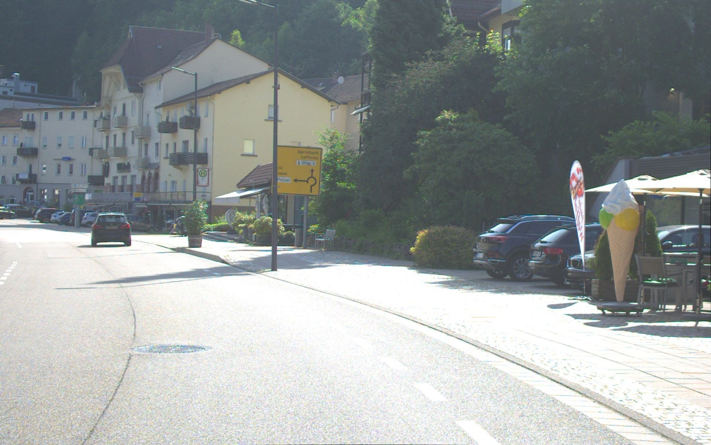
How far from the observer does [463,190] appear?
4026cm

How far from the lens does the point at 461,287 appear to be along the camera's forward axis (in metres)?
26.9

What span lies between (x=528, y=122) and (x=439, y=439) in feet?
112

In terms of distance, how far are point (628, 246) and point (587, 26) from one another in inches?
914

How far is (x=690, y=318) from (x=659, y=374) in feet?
24.4

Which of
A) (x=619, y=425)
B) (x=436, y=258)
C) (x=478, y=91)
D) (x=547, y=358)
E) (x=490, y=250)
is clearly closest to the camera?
(x=619, y=425)

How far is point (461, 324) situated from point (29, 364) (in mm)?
6718

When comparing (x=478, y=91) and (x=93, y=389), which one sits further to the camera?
(x=478, y=91)

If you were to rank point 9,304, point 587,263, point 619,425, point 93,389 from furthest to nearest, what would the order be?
1. point 587,263
2. point 9,304
3. point 93,389
4. point 619,425

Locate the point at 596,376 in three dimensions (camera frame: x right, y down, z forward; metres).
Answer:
(2.25, 1.46, 11.71)

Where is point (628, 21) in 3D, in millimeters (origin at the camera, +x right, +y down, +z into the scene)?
(8603, -6079, 39612)

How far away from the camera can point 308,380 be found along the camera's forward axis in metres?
11.4

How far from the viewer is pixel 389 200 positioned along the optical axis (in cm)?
5063

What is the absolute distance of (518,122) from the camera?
45701mm

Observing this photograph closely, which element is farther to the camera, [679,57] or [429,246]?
[679,57]

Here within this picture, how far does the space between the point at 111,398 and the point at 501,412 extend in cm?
317

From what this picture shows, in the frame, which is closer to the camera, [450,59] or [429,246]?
[429,246]

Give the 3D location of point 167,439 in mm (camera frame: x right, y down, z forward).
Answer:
(-1234, 1459, 8431)

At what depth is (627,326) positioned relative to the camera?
57.2ft

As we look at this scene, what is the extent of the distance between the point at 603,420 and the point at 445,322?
826cm

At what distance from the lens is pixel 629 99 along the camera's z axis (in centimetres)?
3908

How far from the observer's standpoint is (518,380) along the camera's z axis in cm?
1128

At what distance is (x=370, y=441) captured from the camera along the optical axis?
829 cm
